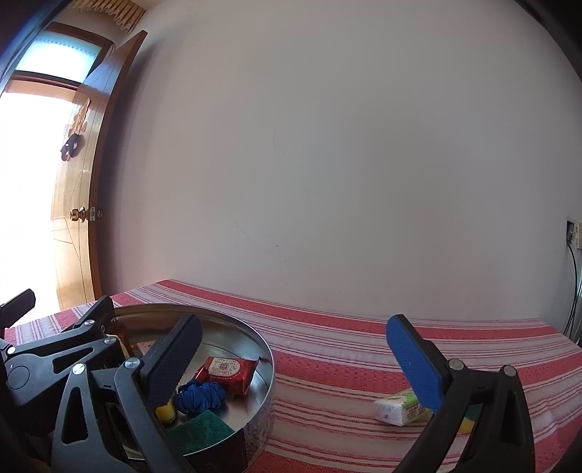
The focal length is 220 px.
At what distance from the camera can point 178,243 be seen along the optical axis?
0.595m

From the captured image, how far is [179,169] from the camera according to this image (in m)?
0.568

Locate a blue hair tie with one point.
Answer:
[200,397]

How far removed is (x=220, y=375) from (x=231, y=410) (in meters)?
0.041

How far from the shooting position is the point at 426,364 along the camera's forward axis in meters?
0.068

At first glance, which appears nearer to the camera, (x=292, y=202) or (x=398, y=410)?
(x=398, y=410)

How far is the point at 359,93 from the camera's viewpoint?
0.411 meters

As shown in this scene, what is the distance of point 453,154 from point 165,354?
0.565 meters

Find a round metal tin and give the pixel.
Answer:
[267, 386]

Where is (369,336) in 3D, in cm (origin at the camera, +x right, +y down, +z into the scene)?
(13.4, 15.5, 37.0)

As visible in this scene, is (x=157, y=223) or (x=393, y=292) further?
(x=157, y=223)

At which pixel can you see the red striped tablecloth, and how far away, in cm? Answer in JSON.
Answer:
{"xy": [346, 349], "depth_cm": 32.7}

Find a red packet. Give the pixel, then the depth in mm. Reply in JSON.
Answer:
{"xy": [227, 369], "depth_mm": 208}

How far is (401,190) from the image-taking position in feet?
1.381

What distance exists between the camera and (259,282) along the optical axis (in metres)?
0.535

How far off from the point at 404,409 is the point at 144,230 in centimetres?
81.1

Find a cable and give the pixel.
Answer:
(576,283)

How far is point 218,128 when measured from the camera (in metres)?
0.519

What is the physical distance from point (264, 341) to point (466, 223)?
0.468 m

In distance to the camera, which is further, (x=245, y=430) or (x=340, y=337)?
(x=340, y=337)

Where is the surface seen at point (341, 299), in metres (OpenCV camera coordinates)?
(0.102, 0.110, 0.486)

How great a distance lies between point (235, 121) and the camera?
50.4cm
